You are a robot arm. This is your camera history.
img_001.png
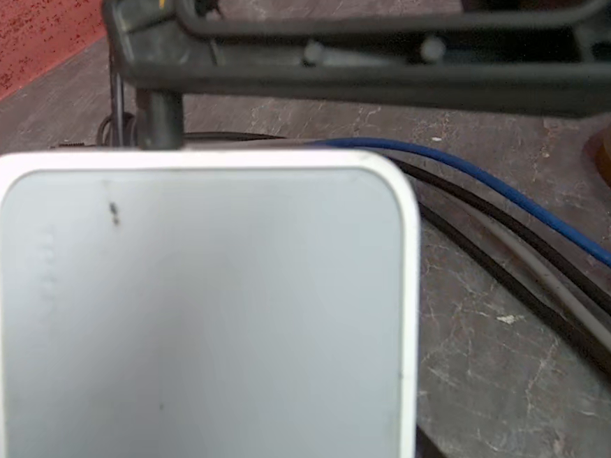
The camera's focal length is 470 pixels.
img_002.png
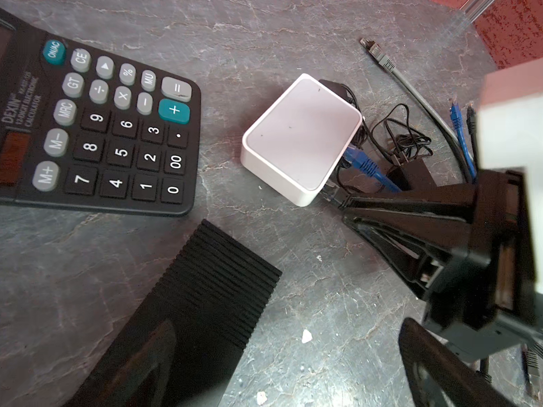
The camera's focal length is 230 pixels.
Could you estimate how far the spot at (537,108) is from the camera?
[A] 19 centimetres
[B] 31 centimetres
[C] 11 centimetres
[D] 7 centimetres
[D]
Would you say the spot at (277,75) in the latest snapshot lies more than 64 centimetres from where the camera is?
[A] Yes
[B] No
[B]
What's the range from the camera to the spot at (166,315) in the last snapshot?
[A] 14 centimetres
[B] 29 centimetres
[A]
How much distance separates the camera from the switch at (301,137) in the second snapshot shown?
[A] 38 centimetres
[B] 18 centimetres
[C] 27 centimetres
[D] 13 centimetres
[B]
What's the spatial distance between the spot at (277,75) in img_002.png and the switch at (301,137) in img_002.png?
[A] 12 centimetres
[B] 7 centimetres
[A]
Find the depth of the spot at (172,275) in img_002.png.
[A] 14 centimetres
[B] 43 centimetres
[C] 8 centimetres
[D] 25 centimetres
[A]
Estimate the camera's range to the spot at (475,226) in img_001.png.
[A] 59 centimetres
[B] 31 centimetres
[B]
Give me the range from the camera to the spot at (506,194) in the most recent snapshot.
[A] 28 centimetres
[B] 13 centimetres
[B]
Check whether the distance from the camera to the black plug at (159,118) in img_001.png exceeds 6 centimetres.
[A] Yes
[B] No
[A]
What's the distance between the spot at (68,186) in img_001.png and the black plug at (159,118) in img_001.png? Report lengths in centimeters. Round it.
2 centimetres
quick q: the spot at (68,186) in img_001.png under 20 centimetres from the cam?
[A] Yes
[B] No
[A]
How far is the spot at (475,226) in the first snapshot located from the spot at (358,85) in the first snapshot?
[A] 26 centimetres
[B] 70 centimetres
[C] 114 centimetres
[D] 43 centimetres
[A]
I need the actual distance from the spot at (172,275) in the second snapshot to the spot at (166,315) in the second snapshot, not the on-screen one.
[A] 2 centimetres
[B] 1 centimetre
[A]
